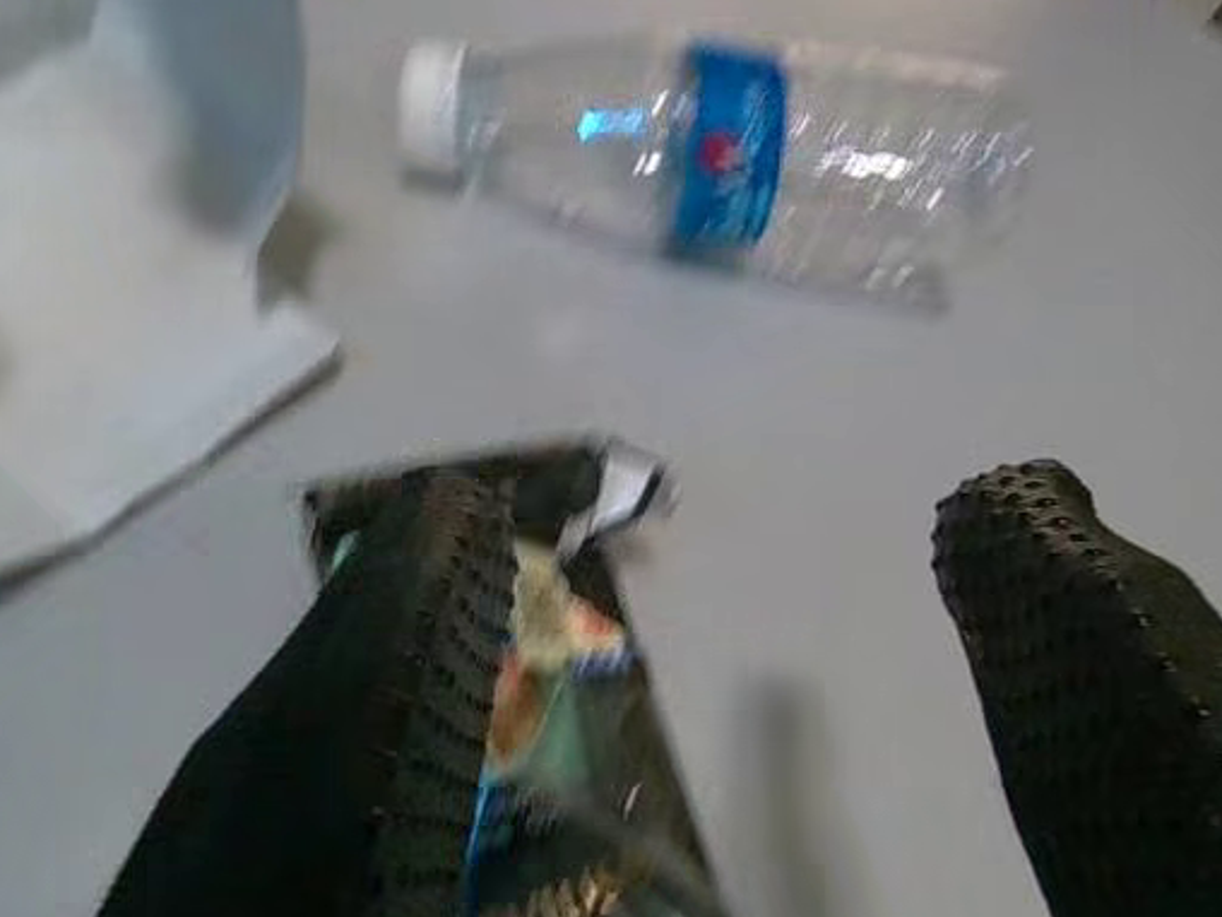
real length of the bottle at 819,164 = 160 mm
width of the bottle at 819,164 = 53 mm
